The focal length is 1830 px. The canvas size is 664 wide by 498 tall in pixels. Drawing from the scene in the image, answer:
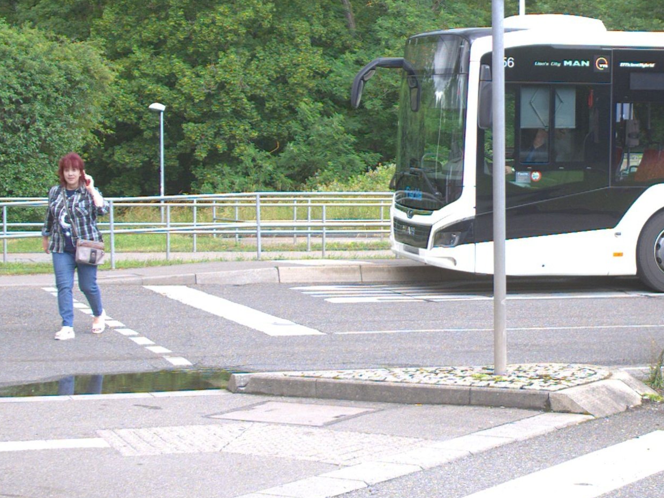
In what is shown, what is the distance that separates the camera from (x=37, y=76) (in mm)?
42363

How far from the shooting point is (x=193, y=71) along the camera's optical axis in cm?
6166

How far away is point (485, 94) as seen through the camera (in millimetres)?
19369

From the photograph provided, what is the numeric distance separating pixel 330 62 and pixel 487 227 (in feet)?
140

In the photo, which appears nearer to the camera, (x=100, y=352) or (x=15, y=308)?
(x=100, y=352)

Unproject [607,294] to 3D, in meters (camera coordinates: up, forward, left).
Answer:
(-0.50, 20.22, -3.05)

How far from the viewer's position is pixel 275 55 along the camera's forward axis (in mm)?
62225

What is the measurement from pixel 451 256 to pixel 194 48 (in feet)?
147

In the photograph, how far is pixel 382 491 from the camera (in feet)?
27.8

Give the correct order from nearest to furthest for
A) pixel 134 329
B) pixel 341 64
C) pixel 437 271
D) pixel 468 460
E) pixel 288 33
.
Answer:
pixel 468 460
pixel 134 329
pixel 437 271
pixel 341 64
pixel 288 33

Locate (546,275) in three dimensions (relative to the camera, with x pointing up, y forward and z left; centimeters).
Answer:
(-29, 1974, -232)

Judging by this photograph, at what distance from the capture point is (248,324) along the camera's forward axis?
16601mm

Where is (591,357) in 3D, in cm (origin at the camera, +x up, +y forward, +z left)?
(-83, 1411, -201)

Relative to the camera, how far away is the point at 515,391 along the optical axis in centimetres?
1094

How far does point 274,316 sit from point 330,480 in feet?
28.6

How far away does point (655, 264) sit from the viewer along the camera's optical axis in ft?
65.9

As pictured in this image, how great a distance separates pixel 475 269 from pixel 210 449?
407 inches

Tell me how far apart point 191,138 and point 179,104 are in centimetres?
367

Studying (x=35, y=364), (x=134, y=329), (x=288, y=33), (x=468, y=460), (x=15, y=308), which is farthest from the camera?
(x=288, y=33)

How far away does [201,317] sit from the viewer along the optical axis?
17309mm

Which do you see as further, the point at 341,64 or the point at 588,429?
the point at 341,64

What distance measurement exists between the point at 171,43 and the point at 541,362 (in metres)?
54.5
